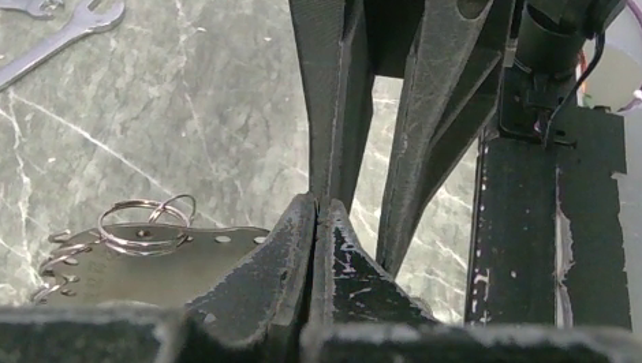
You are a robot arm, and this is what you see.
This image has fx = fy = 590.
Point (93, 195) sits 0.477 m from the camera.
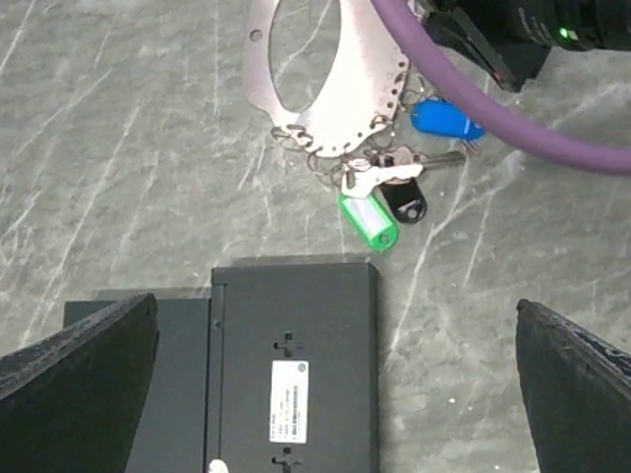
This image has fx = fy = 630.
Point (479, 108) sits 0.185 m from the camera.
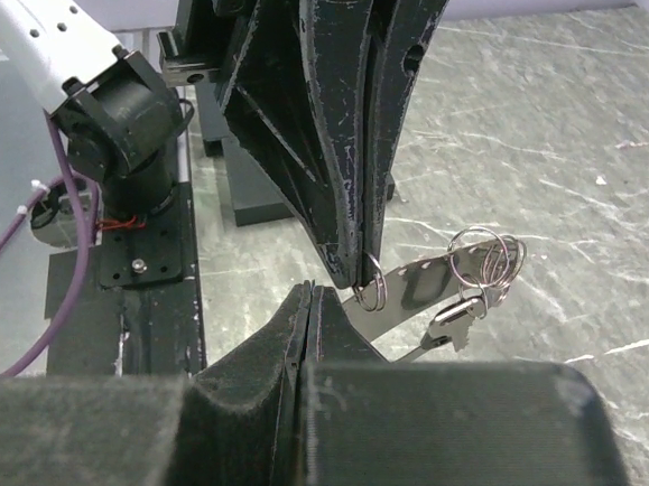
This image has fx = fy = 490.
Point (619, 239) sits 0.478 m from the camera.
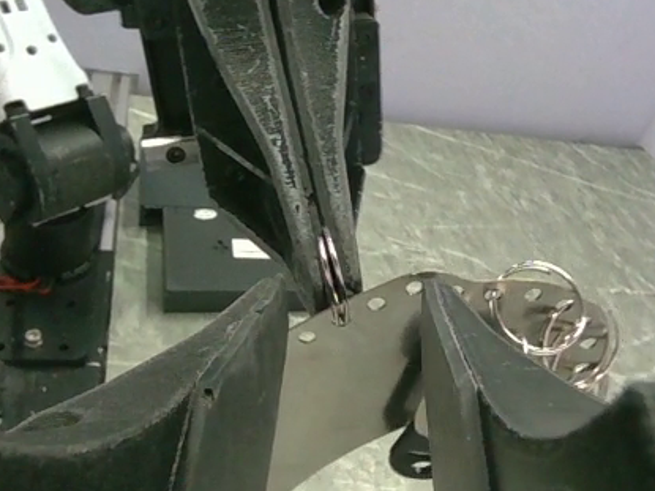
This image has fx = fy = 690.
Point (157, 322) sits 0.542 m from the camera.
